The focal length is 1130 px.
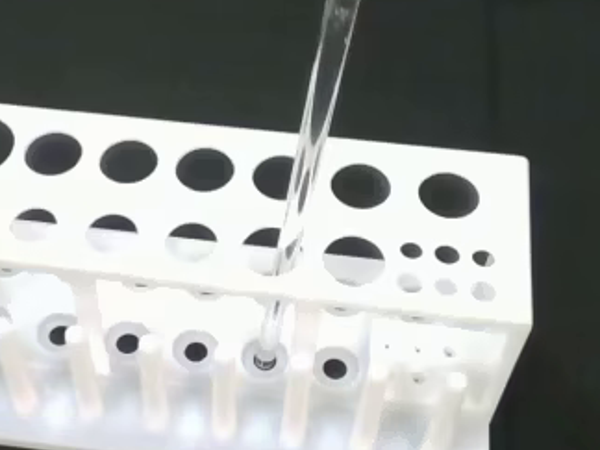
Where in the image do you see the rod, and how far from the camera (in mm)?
(317, 115), 311 mm

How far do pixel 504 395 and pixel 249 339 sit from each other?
0.105 metres

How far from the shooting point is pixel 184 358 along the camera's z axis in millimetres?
463

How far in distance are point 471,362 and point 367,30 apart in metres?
0.211

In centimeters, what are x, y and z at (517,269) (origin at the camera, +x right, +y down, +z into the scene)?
(7.4, 1.5, 39.5)

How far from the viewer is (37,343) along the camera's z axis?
0.460 m

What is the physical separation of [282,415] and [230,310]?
0.064 m

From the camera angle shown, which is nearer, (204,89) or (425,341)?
(425,341)

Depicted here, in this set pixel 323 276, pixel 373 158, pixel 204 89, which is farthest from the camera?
pixel 204 89

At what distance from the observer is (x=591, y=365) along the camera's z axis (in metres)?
0.478

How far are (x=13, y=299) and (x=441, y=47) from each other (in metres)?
0.250

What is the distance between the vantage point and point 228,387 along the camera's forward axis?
0.410 metres

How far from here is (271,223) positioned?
1.314 ft

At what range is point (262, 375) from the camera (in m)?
0.459

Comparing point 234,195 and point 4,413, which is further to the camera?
point 4,413

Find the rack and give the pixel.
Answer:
[195,302]

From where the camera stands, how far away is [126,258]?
0.389m

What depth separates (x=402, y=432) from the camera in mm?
446

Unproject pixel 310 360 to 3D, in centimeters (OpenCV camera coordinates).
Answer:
(0.4, 4.9, 41.1)
